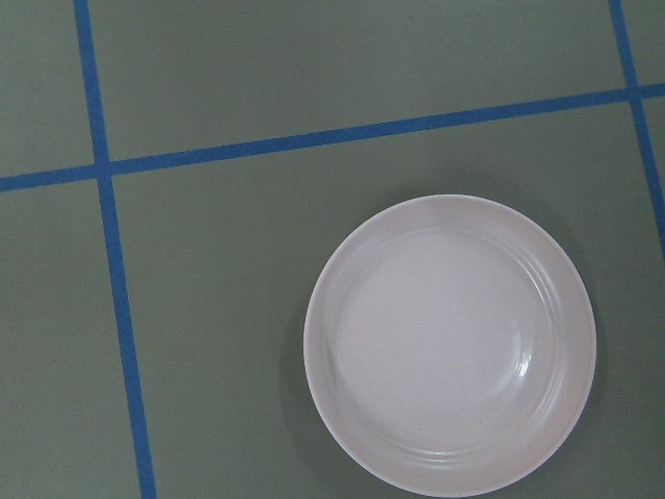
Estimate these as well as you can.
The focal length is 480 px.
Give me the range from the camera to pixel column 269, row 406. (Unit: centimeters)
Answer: 33.7 cm.
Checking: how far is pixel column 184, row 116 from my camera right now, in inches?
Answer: 13.7 in.
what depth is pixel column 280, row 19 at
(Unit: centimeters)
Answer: 35.7 cm.
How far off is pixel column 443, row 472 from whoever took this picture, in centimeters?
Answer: 32.6 cm.
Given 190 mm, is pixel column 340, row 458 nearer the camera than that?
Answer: No.
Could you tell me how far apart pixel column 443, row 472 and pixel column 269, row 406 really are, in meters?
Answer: 0.126 m.
